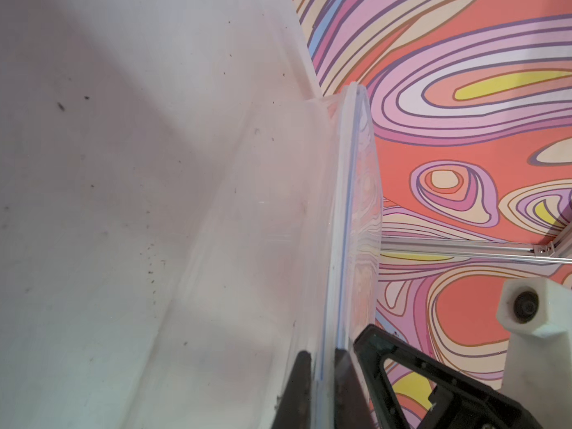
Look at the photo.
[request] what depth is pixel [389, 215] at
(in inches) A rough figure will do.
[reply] 26 inches
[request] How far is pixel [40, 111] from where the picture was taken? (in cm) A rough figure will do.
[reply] 10 centimeters
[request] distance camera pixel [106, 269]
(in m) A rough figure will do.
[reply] 0.12 meters
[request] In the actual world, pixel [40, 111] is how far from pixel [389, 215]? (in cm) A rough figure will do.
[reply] 67 centimeters
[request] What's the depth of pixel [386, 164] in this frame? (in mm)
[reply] 518 millimeters
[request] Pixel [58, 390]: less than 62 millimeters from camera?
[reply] Nope
